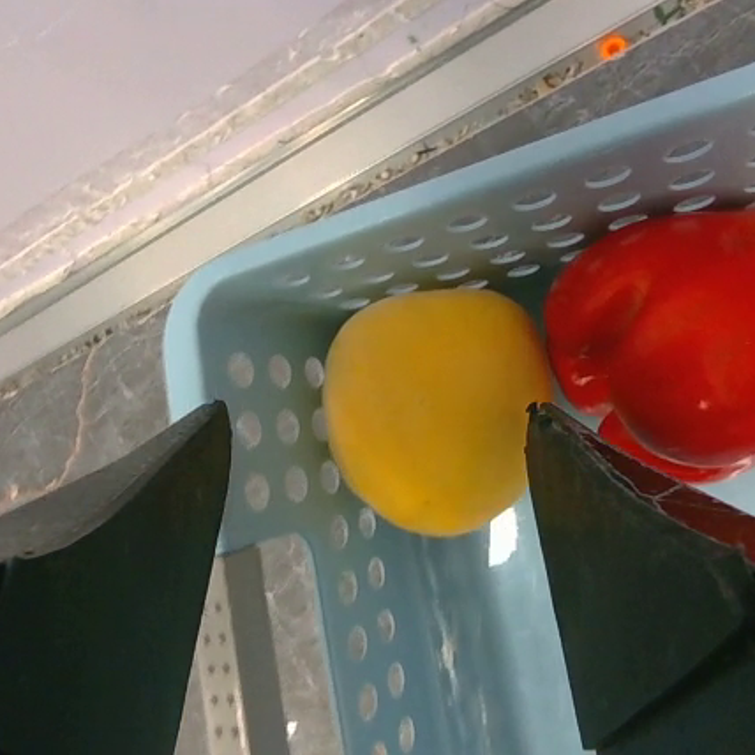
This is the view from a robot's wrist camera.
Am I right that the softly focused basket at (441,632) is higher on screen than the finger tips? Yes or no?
no
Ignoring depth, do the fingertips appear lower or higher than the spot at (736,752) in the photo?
higher
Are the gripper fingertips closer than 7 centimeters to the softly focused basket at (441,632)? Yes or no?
no
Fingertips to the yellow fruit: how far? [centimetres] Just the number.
1.7
